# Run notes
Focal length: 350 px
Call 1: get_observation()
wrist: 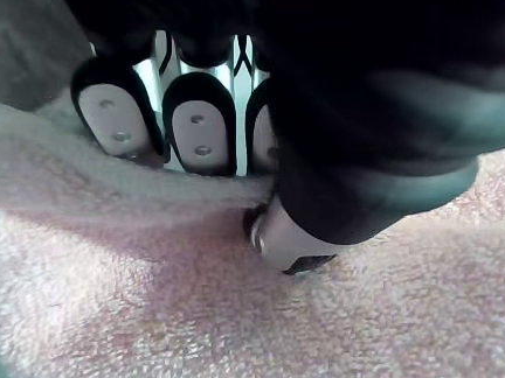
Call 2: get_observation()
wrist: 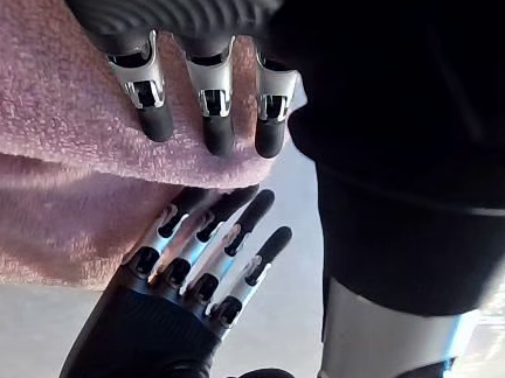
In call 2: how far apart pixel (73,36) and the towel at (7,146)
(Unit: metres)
0.047

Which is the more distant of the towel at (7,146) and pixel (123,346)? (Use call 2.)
pixel (123,346)

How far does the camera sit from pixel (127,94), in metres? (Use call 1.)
0.103

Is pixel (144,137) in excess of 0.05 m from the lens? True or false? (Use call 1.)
true

